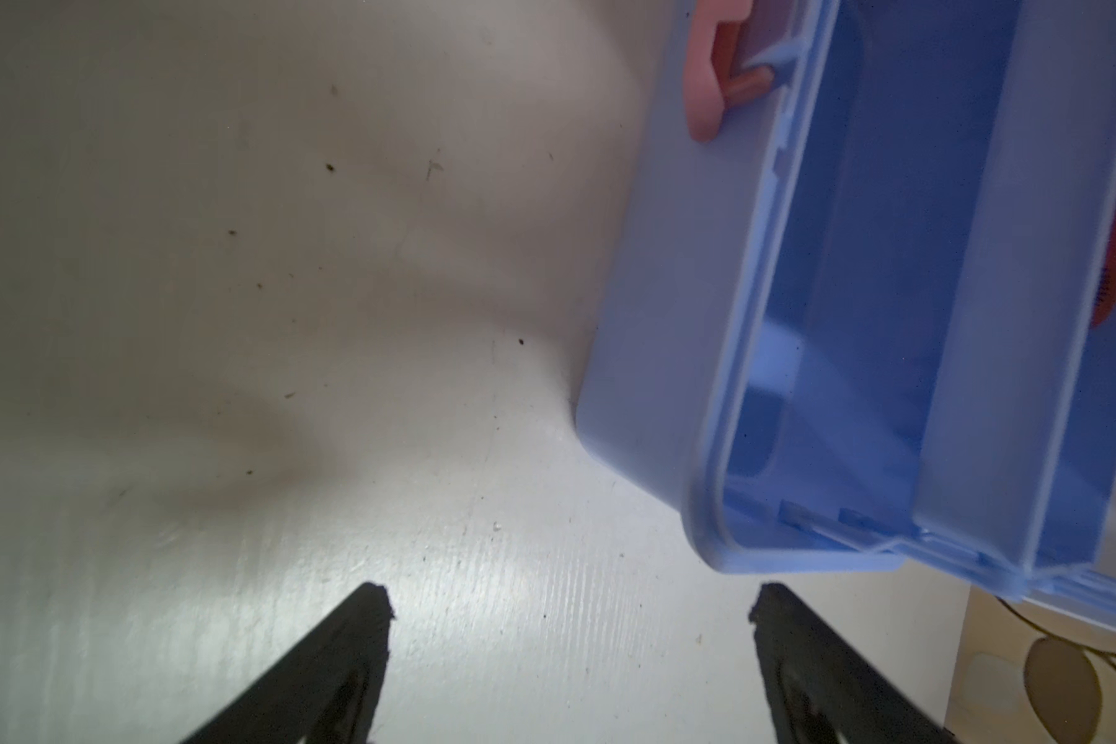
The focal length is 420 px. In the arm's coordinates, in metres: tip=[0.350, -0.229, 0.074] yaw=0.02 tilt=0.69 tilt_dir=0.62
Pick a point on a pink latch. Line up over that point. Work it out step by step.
Pink latch: pixel (713, 77)
Spot straight below the gripper: (472, 515)
Error right in the picture: about 0.043 m
Error up in the picture: about 0.119 m
Picture right, in the arm's axes = (cos(yaw), sin(yaw)) = (cos(0.02), sin(0.02)) = (1.000, 0.020)
Picture up, in the arm's axes = (-sin(yaw), cos(yaw)) = (-0.020, 1.000)
Move = error right * picture right + error up * picture up = 0.043 * (1.000, 0.020) + 0.119 * (-0.020, 1.000) = (0.041, 0.120) m
New position = tip + move = (0.350, -0.229) + (0.041, 0.120) = (0.391, -0.109) m
Length of the move = sqrt(0.041^2 + 0.120^2) = 0.127 m
Lined up already (within 0.02 m)? 0.127 >= 0.02, so no
